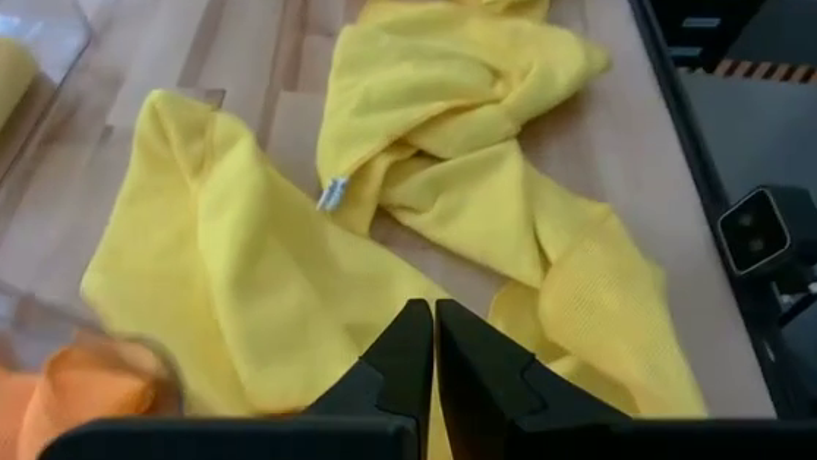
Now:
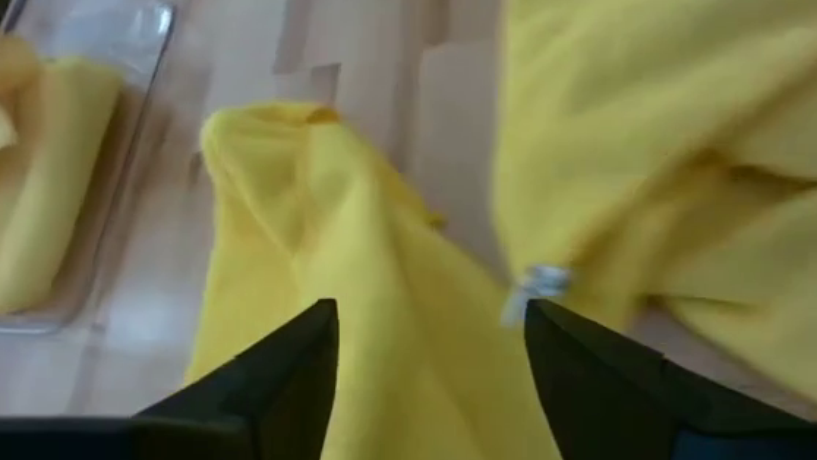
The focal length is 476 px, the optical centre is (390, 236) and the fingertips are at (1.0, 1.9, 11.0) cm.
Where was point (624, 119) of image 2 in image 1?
[375, 121]
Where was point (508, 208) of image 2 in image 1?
[326, 151]
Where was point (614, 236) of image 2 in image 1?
[368, 167]
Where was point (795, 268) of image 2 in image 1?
[436, 194]
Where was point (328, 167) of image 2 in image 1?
[226, 132]
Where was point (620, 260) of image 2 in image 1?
[369, 181]
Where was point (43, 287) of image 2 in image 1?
out of view
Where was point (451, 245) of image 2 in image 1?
[289, 182]
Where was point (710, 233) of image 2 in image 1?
[405, 175]
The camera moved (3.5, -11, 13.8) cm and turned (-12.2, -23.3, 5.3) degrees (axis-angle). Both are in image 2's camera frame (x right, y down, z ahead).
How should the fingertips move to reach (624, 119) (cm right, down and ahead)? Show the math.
Same point in image 1: (375, 121)
Lens distortion: small
Corrected for the turn = (375, 121) rotated by (12.2, 23.3, -5.3) degrees = (567, -16)
Shift in y = -16 − 119 = -135 px
Pixels from centre = -16 − 236 = -252 px
Depth = (focal length × move down − pixels from centre × move ahead) / shift = (476 × (-11) − (-252) × 13.8) / (-135) = (-5236 − (-3477.6)) / (-135) = -1758.4 / (-135) = 13.0 cm
Right of the camera = (x − centre x) × depth / focal length = (624 − 390) × 13.0 / 476 = 6.4 cm
Down from the camera = (y − centre y) × depth / focal length = (119 − 236) × 13.0 / 476 = -3.2 cm
Offset = (right, down, depth) − fingertips = (6.4, -3.2, 13.0) − (1.0, 1.9, 11.0) = (5.4, -5.1, 2.0) cm
Between the fingers? no
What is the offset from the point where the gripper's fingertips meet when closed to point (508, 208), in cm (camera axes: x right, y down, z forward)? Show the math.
Same point in image 1: (326, 151)
Lens distortion: small
Corrected for the turn = (326, 151) rotated by (12.2, 23.3, -5.3) degrees = (512, 33)
Shift in y = 33 − 208 = -175 px
Pixels from centre = 33 − 236 = -203 px
Depth = (focal length × move down − pixels from centre × move ahead) / shift = (476 × (-11) − (-203) × 13.8) / (-175) = (-5236 − (-2801.4)) / (-175) = -2434.6 / (-175) = 13.9 cm
Right of the camera = (x − centre x) × depth / focal length = (508 − 390) × 13.9 / 476 = 3.4 cm
Down from the camera = (y − centre y) × depth / focal length = (208 − 236) × 13.9 / 476 = -0.8 cm
Offset = (right, down, depth) − fingertips = (3.4, -0.8, 13.9) − (1.0, 1.9, 11.0) = (2.4, -2.7, 2.9) cm
Between the fingers? no
